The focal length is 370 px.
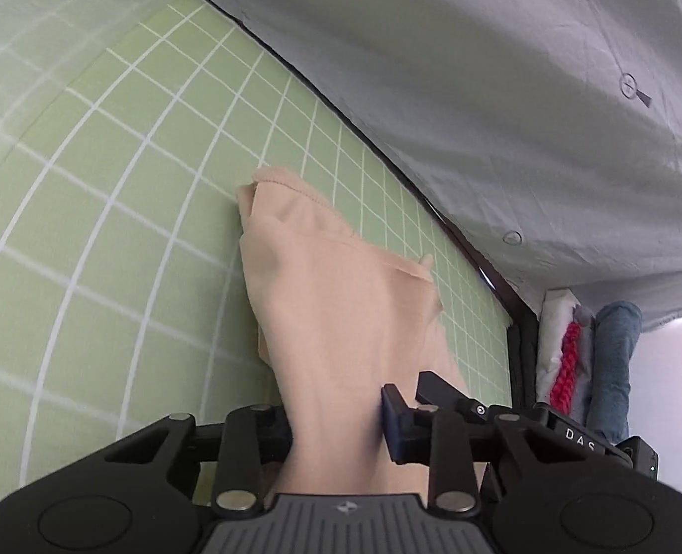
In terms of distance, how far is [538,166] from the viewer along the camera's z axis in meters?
0.40

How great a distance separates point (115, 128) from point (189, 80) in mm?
78

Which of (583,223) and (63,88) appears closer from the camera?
(63,88)

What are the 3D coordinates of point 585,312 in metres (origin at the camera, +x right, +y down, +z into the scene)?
(0.456, 0.058, 0.583)

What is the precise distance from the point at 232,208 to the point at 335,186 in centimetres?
12.4

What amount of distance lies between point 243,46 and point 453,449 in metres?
0.33

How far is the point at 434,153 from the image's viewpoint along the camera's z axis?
40.8 centimetres

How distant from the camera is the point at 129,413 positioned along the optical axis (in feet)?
0.42

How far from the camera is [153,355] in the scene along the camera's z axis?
0.15 meters

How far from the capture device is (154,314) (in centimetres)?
15.3

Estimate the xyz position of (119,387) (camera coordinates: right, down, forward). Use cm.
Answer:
(-9.2, 4.4, 12.8)

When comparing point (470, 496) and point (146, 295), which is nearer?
point (470, 496)

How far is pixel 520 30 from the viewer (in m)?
0.25

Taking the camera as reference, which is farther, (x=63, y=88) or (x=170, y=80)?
(x=170, y=80)

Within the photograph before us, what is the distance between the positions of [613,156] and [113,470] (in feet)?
1.71

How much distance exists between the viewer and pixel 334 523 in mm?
51

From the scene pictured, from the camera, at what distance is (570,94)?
0.29 metres
